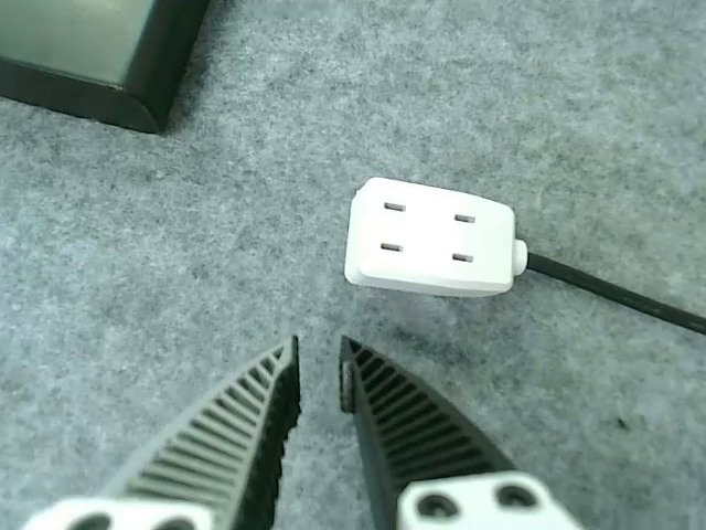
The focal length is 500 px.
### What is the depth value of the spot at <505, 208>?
15.2 centimeters

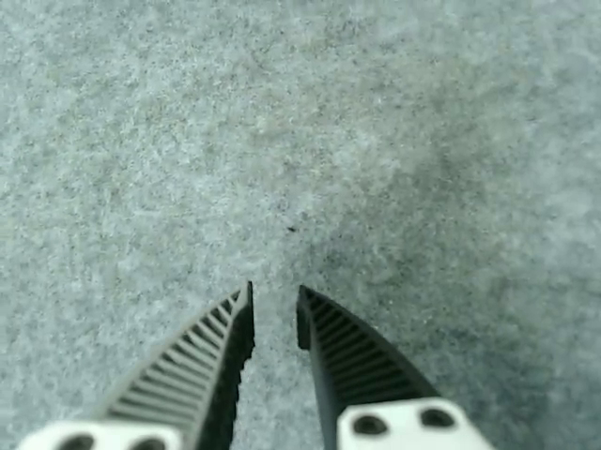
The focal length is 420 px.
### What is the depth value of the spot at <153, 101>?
20.6 centimeters

